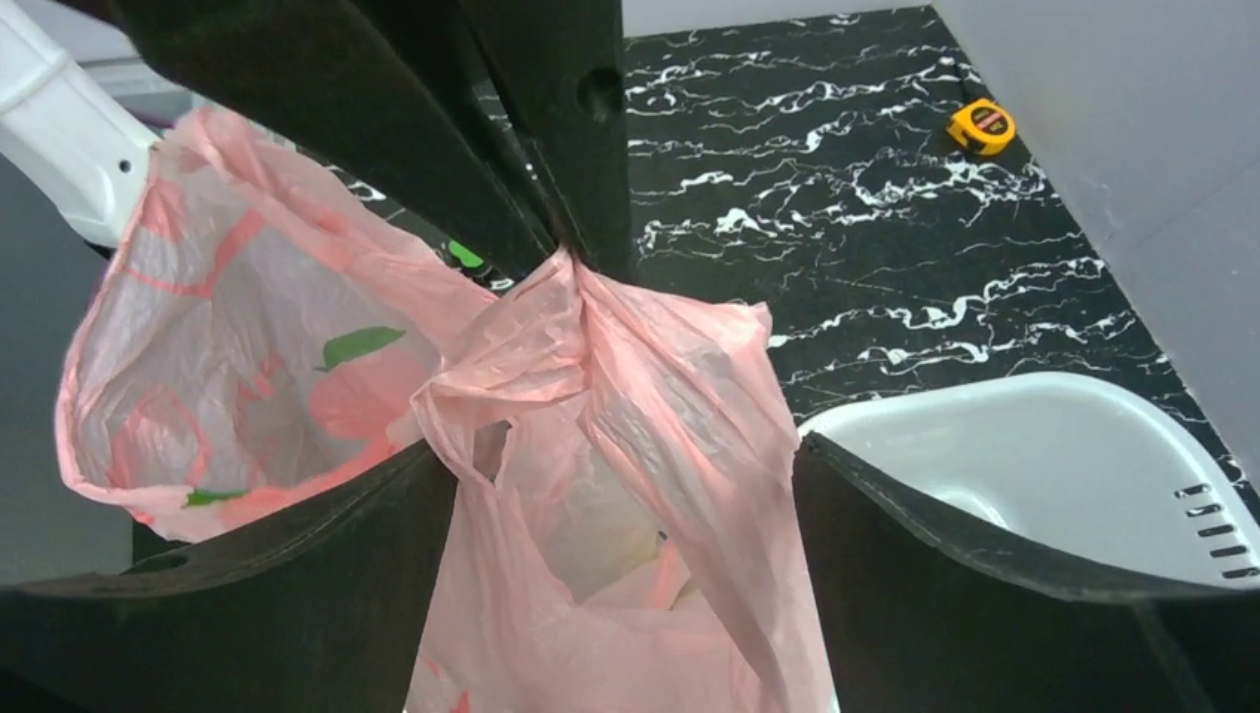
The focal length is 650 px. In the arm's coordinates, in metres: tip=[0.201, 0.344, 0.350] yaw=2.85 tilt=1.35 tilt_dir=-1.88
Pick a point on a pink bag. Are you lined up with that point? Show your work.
Pink bag: pixel (596, 372)
Going straight down, the gripper lands at: (622, 445)
Gap right in the image ≈ -0.007 m
Gap up in the image ≈ 0.006 m
Image right, in the arm's axes = (cos(yaw), sin(yaw)) = (cos(2.85), sin(2.85)) = (-0.958, 0.287)
Image up, in the arm's axes = (-sin(yaw), cos(yaw)) = (-0.287, -0.958)
Move = gap right × image right + gap up × image up = -0.007 × (-0.958, 0.287) + 0.006 × (-0.287, -0.958) = (0.005, -0.008) m
Target = tip + move = (0.201, 0.344) + (0.005, -0.008) = (0.206, 0.336) m
Distance to move = √(0.005² + (-0.008)²) = 0.009 m
Lined up (within 0.02 m)? 0.009 < 0.02, so yes
